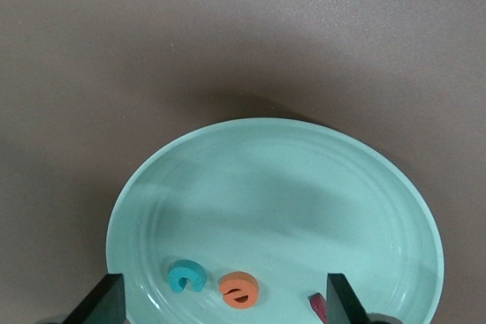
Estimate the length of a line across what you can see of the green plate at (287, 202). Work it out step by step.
Actual size: about 18.8 cm
Opposite edges: (107, 238), (439, 238)
Size in pixels = 439 - 107 = 332 px
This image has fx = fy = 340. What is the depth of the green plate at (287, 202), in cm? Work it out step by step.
Distance = focal length * actual size / size in pixels = 340 * 18.8 / 332 = 19.3 cm
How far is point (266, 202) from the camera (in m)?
0.211
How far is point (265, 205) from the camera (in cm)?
21.2
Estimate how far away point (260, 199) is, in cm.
21.1
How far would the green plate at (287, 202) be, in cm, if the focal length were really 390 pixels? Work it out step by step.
Distance = focal length * actual size / size in pixels = 390 * 18.8 / 332 = 22.1 cm
